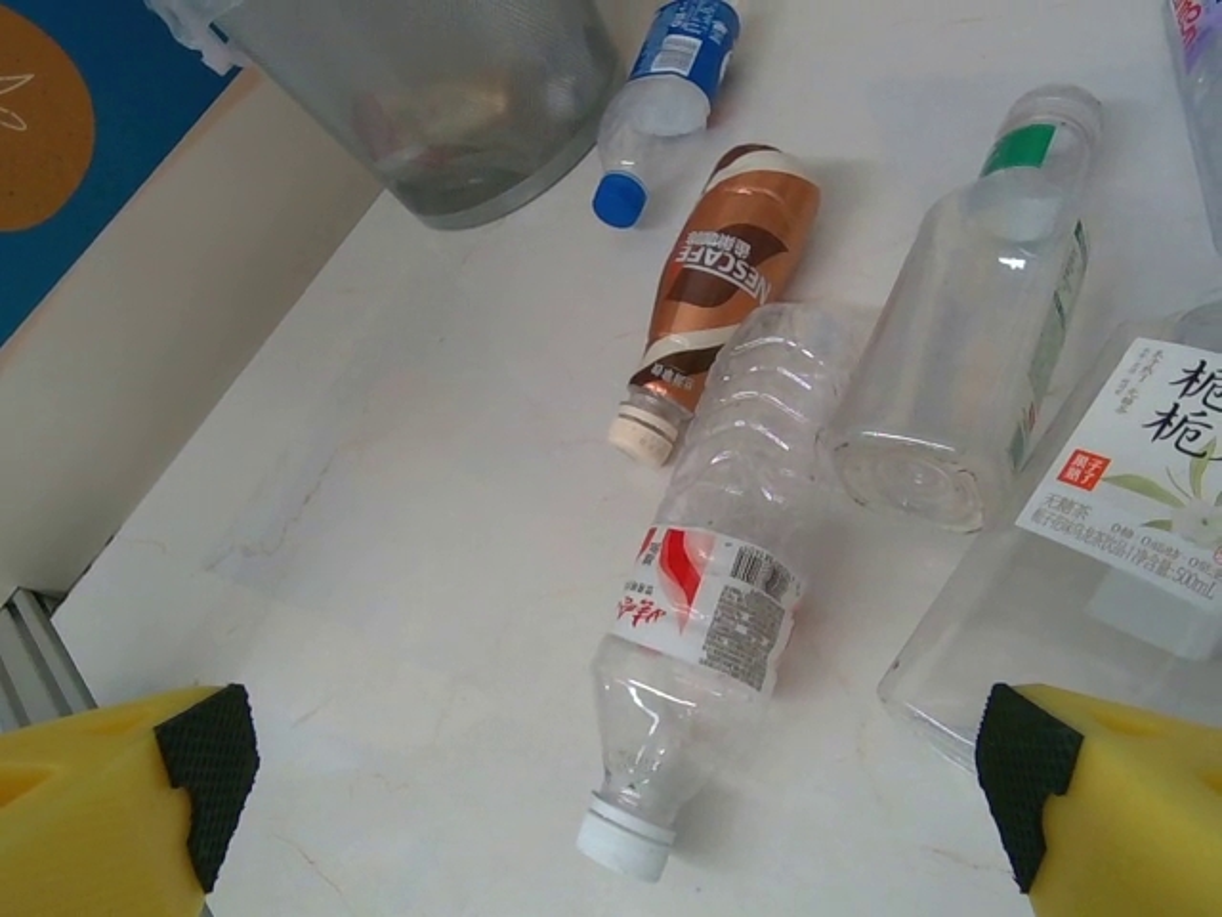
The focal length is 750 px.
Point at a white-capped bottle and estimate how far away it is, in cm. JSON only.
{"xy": [711, 583], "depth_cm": 26.2}
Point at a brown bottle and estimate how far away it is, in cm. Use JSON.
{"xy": [720, 285], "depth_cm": 35.6}
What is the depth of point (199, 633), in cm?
49.6
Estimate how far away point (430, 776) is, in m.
0.35
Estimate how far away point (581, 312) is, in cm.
46.9
